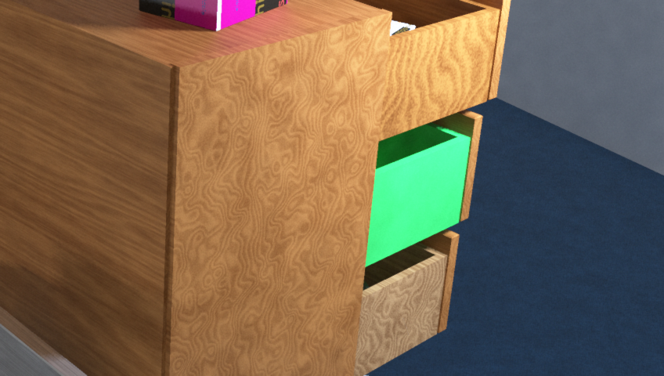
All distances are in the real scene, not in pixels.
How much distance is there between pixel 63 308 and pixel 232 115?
0.224m

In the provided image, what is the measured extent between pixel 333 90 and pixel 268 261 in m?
0.136

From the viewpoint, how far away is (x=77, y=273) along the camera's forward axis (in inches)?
36.39

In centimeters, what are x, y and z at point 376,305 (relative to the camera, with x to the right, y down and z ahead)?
(3.9, 10.3, 109.4)

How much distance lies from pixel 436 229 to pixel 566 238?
8.046ft

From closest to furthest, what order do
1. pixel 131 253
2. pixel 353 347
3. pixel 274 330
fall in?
pixel 131 253, pixel 274 330, pixel 353 347

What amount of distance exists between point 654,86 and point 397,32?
3.076 metres

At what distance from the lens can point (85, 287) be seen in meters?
0.922

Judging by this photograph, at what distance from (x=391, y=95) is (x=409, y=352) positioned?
6.402ft

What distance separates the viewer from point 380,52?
0.945m

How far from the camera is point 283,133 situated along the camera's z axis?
35.07 inches

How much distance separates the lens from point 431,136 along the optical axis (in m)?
1.138

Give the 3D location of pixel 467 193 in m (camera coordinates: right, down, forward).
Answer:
(0.124, 0.005, 1.144)

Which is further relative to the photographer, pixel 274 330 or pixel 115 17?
pixel 274 330

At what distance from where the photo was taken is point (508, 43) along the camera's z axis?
14.475ft

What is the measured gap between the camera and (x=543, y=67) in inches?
169.49

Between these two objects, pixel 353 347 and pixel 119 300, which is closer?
pixel 119 300

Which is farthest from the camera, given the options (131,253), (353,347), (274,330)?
(353,347)

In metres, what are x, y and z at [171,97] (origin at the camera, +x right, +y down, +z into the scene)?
(-0.103, -0.058, 0.800)

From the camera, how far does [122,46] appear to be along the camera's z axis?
2.685ft

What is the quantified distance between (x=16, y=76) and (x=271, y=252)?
0.743 ft

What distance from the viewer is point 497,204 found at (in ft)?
12.083
